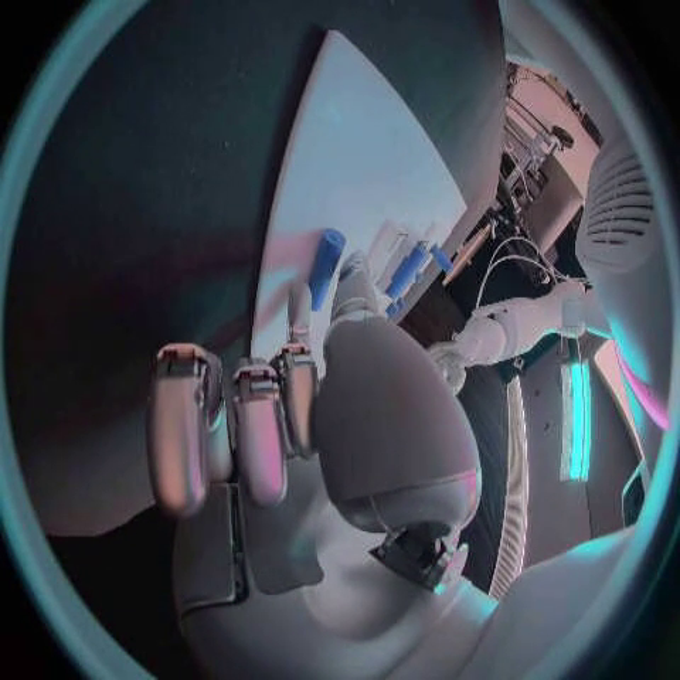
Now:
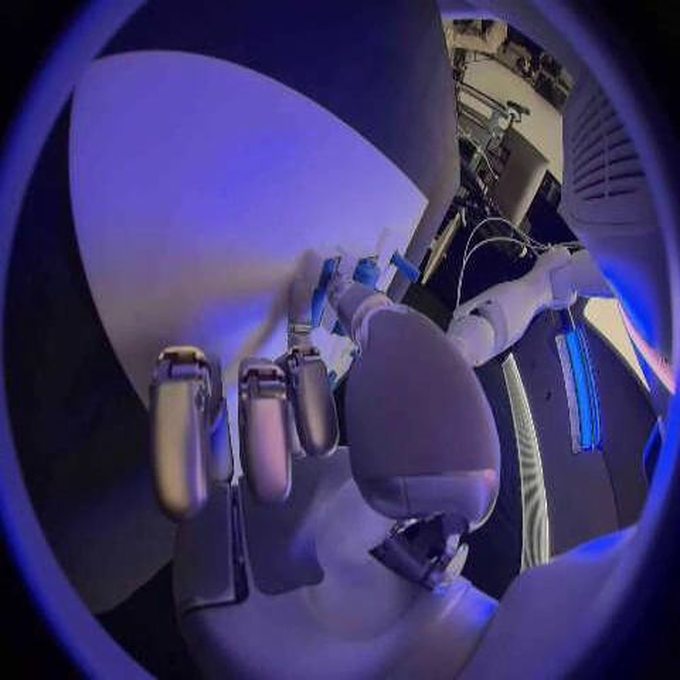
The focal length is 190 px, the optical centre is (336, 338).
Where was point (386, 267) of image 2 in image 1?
[426, 253]
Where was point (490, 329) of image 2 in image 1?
[503, 335]
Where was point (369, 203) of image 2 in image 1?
[428, 198]
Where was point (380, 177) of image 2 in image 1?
[439, 181]
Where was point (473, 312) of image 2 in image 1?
[490, 316]
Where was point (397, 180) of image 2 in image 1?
[449, 185]
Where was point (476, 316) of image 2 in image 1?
[492, 320]
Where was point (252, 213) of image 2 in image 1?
[370, 182]
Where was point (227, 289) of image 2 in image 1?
[340, 228]
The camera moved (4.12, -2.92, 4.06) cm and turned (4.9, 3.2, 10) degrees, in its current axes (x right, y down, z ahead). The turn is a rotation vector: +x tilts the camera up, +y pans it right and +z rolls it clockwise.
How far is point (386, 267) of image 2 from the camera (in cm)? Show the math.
In image 1: (426, 253)
Lens distortion: too large to triangulate
Estimated depth ≈ 26.9 cm
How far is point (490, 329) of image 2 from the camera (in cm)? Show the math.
In image 1: (503, 335)
Lens distortion: too large to triangulate
Estimated depth ≈ 31.1 cm
